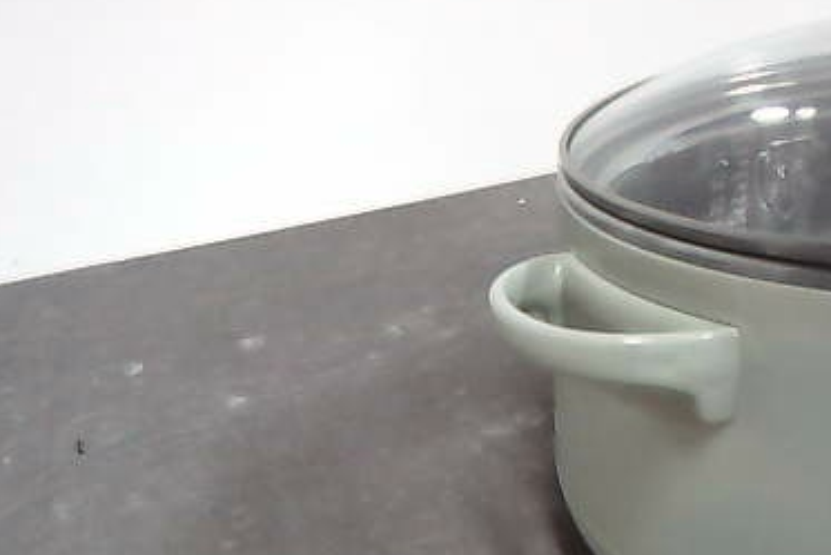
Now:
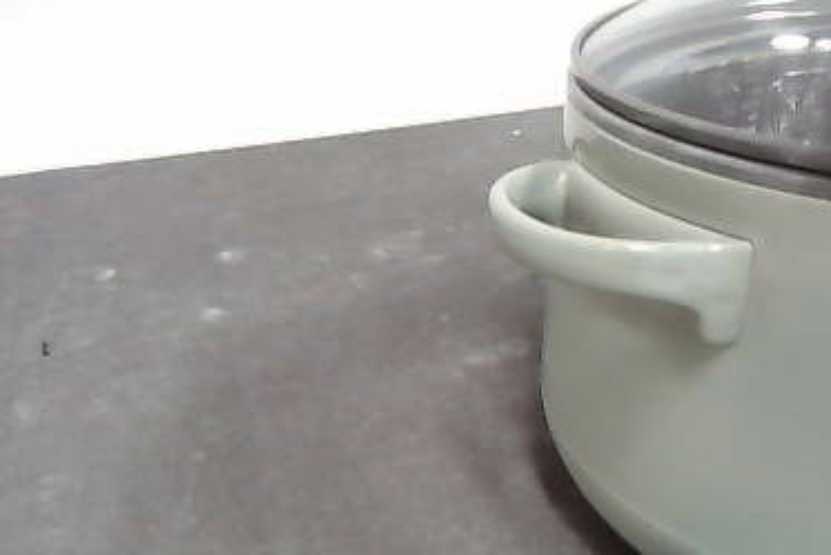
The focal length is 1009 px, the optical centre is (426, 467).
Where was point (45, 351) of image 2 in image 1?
[80, 449]
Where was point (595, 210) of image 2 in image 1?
[591, 301]
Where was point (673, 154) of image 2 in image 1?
[660, 249]
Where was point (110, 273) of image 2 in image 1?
[138, 367]
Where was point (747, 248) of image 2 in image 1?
[736, 334]
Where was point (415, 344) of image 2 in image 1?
[434, 420]
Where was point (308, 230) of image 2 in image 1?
[326, 312]
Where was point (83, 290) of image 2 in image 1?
[114, 387]
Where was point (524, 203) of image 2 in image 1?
[522, 300]
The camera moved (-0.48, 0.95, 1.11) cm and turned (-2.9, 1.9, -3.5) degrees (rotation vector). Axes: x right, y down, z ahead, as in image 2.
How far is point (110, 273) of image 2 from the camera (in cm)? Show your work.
Same point in image 1: (138, 367)
Lens distortion: small
With the camera's turn undone = (138, 367) rotated by (2.9, -1.9, 3.5) degrees = (108, 295)
Disparity in y = 295 - 273 = 22 px
Pixels from centre = 295 - 467 = -172 px
Depth = (focal length * move down - pixels from centre * move ahead) / disparity = (1009 * 0.95 - (-172) * 1.11) / 22 = (958.55 - (-190.92)) / 22 = 1149.47 / 22 = 52.2 cm
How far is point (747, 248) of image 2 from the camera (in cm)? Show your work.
Same point in image 1: (736, 334)
Lens distortion: small
With the camera's turn undone = (736, 334) rotated by (2.9, -1.9, 3.5) degrees = (711, 301)
Disparity in y = 301 - 248 = 53 px
Pixels from centre = 301 - 467 = -166 px
Depth = (focal length * move down - pixels from centre * move ahead) / disparity = (1009 * 0.95 - (-166) * 1.11) / 53 = (958.55 - (-184.26)) / 53 = 1142.81 / 53 = 21.6 cm
